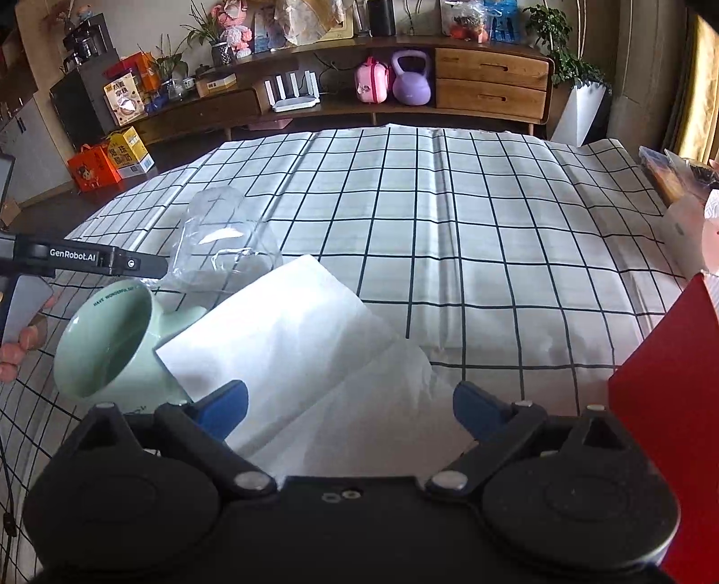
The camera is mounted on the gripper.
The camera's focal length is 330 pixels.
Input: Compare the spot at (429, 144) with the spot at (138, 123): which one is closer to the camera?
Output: the spot at (429, 144)
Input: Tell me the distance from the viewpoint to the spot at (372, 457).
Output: about 168 mm
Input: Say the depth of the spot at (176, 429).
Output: about 68 mm
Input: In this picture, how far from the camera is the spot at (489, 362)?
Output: about 197 mm
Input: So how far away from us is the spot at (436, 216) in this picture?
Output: about 288 mm
